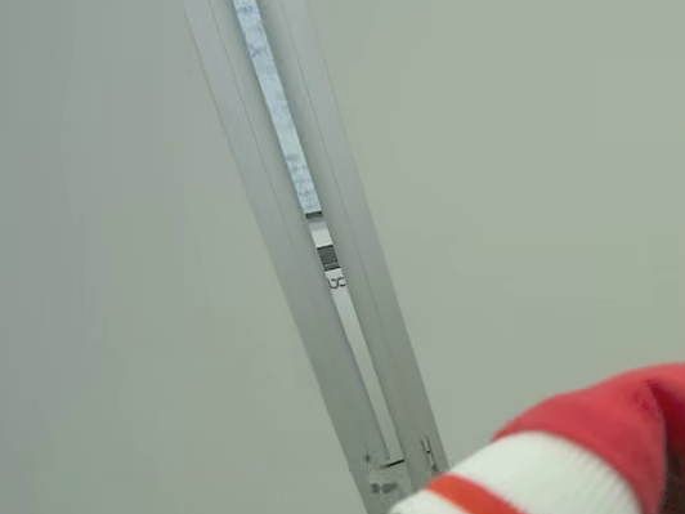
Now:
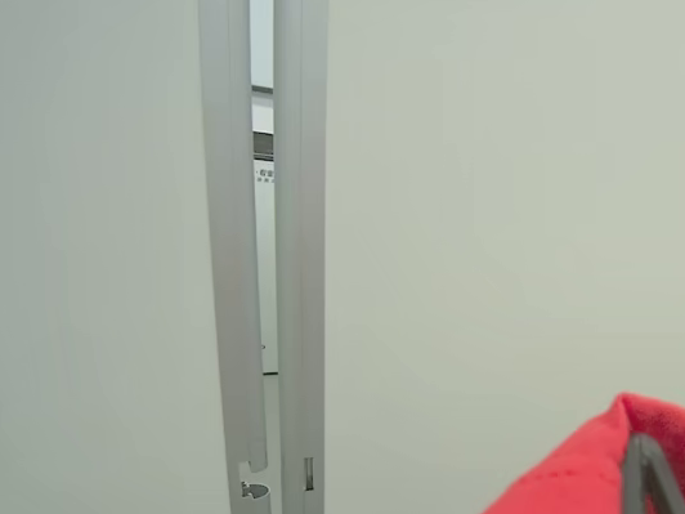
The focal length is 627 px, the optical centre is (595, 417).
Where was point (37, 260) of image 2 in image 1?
[129, 300]
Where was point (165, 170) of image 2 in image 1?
[211, 187]
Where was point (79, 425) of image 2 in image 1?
[204, 448]
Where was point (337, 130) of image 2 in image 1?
[353, 103]
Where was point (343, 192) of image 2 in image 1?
[376, 162]
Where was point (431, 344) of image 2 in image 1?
[511, 295]
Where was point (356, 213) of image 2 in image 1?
[394, 179]
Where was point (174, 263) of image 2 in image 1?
[244, 273]
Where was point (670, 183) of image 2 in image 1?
out of view
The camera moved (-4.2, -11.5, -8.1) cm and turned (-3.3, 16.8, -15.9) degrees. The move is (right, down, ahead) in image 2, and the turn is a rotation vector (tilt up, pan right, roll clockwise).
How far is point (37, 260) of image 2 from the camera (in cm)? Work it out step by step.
Same point in image 1: (129, 300)
Lens distortion: too large to triangulate
Depth by eye ≈ 42.3 cm
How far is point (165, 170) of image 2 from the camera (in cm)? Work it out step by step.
Same point in image 1: (211, 187)
Lens distortion: too large to triangulate
Depth by eye ≈ 44.8 cm
